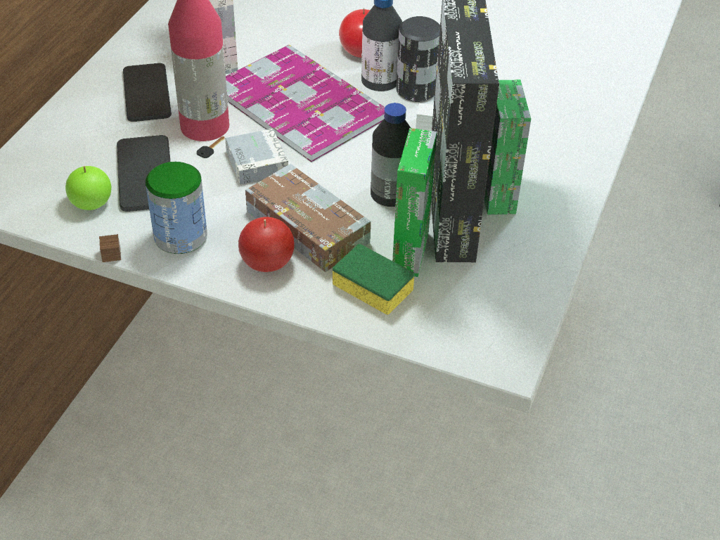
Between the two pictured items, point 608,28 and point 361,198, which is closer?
point 361,198

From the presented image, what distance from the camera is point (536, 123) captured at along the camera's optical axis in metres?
1.773

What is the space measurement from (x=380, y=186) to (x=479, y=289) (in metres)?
0.216

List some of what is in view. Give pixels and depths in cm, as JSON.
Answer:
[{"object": "sponge", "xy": [373, 278], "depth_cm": 148.0}, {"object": "key", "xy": [208, 150], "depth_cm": 170.7}]

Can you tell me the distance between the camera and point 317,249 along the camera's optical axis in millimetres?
1517

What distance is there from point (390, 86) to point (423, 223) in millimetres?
418

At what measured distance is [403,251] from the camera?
4.924ft

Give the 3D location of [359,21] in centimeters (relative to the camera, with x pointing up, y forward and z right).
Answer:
(40.5, 183.7, -0.1)

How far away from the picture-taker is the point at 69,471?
2251 millimetres

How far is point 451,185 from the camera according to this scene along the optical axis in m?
1.452

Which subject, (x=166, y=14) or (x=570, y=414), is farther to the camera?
(x=570, y=414)

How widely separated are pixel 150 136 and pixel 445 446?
37.65 inches

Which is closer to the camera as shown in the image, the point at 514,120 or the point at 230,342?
the point at 514,120

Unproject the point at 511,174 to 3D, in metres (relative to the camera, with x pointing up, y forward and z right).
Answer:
(0.132, 1.568, 0.211)

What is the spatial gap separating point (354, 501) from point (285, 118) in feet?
2.755

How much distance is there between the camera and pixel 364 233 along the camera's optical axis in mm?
1551

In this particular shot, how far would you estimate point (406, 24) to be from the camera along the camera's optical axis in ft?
5.720

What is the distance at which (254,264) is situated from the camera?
1498 mm
